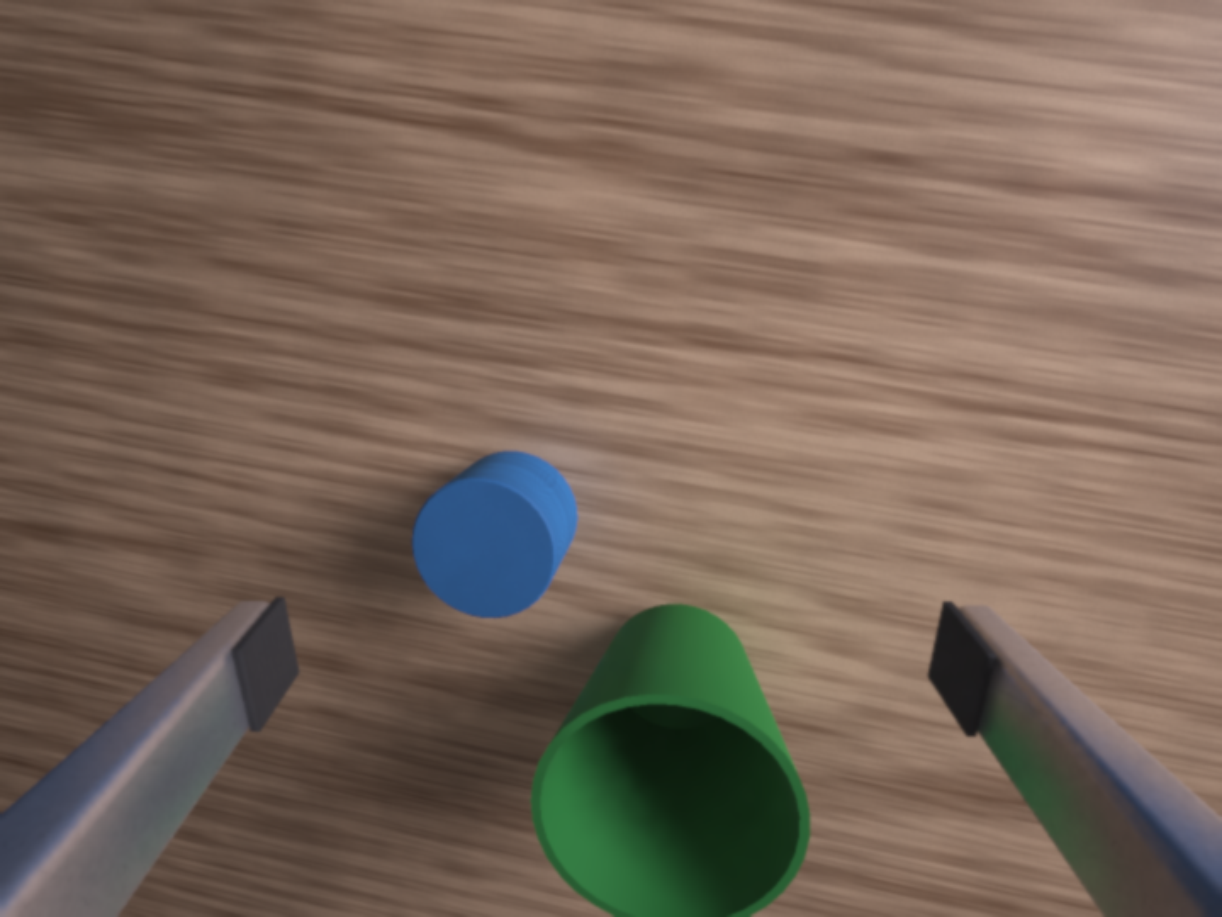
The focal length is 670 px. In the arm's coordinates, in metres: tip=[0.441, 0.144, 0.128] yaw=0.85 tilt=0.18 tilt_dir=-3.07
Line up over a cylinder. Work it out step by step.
Cylinder: at (496, 534)
Going straight down, the gripper lands at: (662, 446)
Gap right in the image ≈ -0.053 m
Gap up in the image ≈ -0.023 m
Image right, in the arm's axes = (cos(yaw), sin(yaw)) = (cos(0.85), sin(0.85)) = (0.660, 0.751)
Image up, in the arm's axes = (-sin(yaw), cos(yaw)) = (-0.751, 0.660)
Move = gap right · image right + gap up · image up = -0.053 · (0.660, 0.751) + (-0.023) · (-0.751, 0.660) = (-0.018, -0.055) m
Goal = tip + move = (0.441, 0.144) + (-0.018, -0.055) = (0.423, 0.089) m
Length of the move = √((-0.018)² + (-0.055)²) = 0.058 m
Lined up already (within 0.02 m)? 0.058 ≥ 0.02, so no
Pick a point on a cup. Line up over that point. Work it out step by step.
Cup: at (672, 778)
Going straight down, the gripper lands at: (662, 446)
Gap right in the image ≈ 0.009 m
Gap up in the image ≈ -0.122 m
Image right, in the arm's axes = (cos(yaw), sin(yaw)) = (cos(0.85), sin(0.85)) = (0.660, 0.751)
Image up, in the arm's axes = (-sin(yaw), cos(yaw)) = (-0.751, 0.660)
Move = gap right · image right + gap up · image up = 0.009 · (0.660, 0.751) + (-0.122) · (-0.751, 0.660) = (0.098, -0.074) m
Goal = tip + move = (0.441, 0.144) + (0.098, -0.074) = (0.539, 0.070) m
Length of the move = √(0.098² + (-0.074)²) = 0.123 m
Lined up already (within 0.02 m)? 0.123 ≥ 0.02, so no
